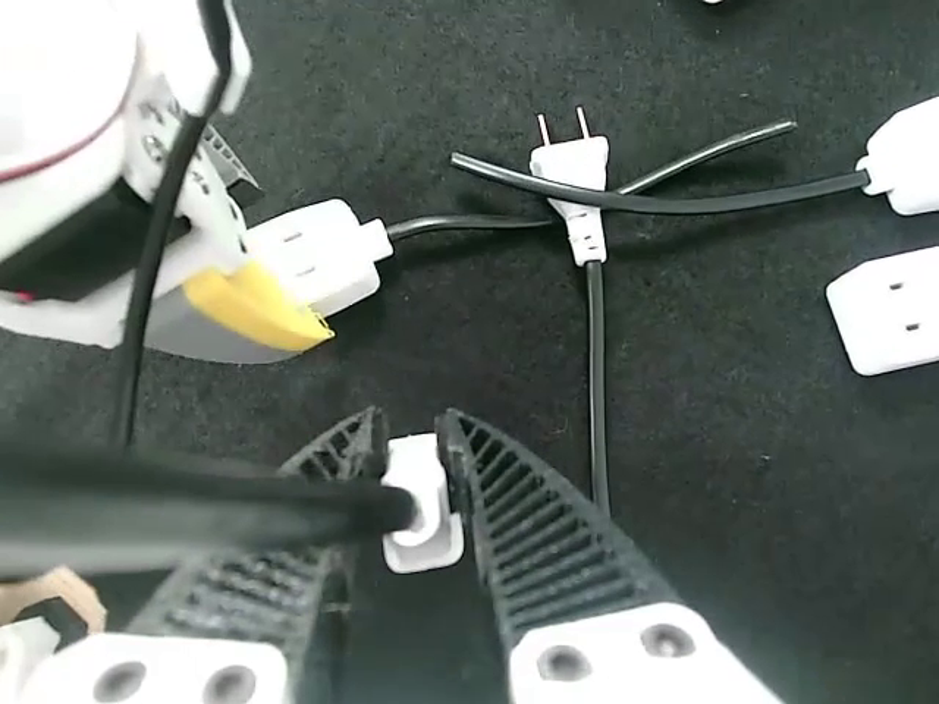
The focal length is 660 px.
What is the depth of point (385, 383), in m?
0.209
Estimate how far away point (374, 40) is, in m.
0.236
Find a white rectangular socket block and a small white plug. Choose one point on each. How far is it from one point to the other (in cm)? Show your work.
White rectangular socket block: at (885, 301), depth ~ 18.3 cm
Small white plug: at (901, 162), depth ~ 19.8 cm
Offset in the image plane ~ 4.5 cm
Depth offset = 19.8 - 18.3 = 1.5 cm
Straight-line distance = sqrt(offset in the image plane**2 + depth offset**2) = sqrt(4.5**2 + 1.5**2) = 4.7 cm
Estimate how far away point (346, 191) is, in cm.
22.4
